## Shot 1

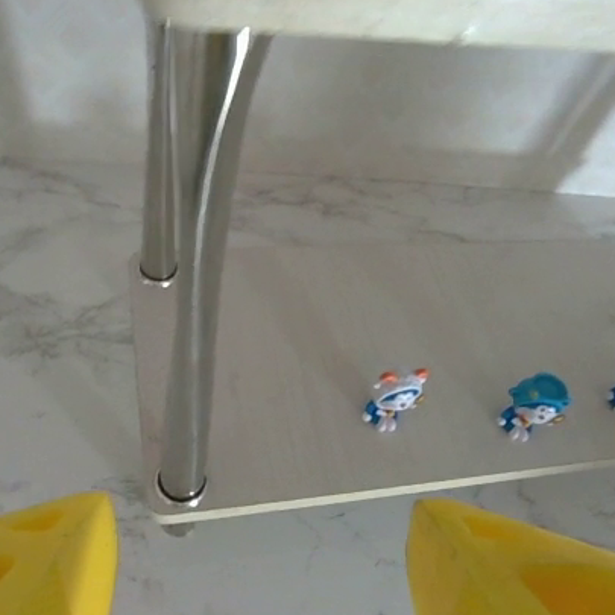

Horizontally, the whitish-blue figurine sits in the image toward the right.
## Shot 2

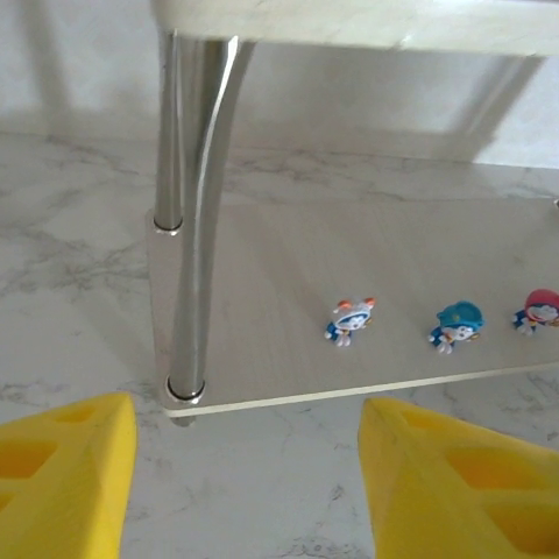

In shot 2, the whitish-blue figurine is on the right.
